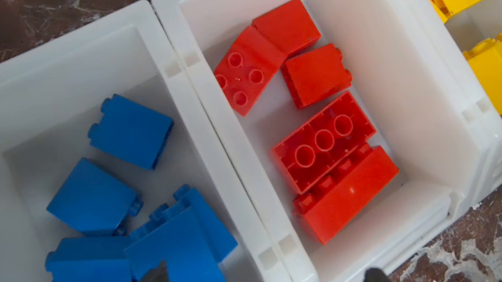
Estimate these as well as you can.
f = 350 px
To lose sight of the small blue brick at (175, 243) as quickly as possible by panning, which way should the camera go, left or right?
(A) right (B) left
(A)
A scan reads the image's pixels row by row starting from the top. Which does it reach first, the blue lego at (130, 134) or the small blue brick at (175, 243)?
(A) the small blue brick (B) the blue lego
(B)
